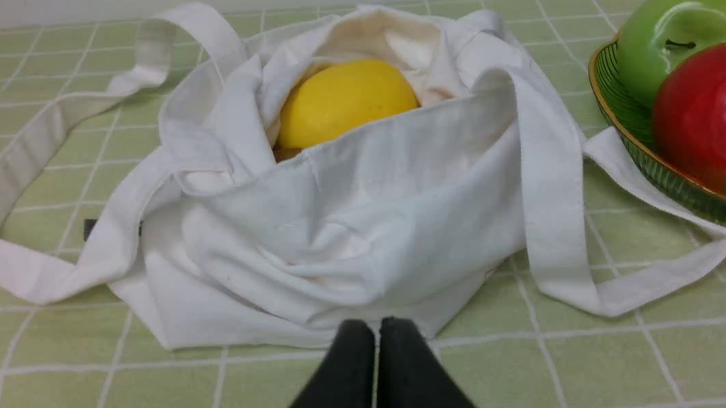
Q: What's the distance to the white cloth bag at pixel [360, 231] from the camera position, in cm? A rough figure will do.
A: 24
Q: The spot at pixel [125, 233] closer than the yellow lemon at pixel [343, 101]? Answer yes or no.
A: Yes.
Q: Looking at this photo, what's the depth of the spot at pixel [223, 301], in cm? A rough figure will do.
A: 27
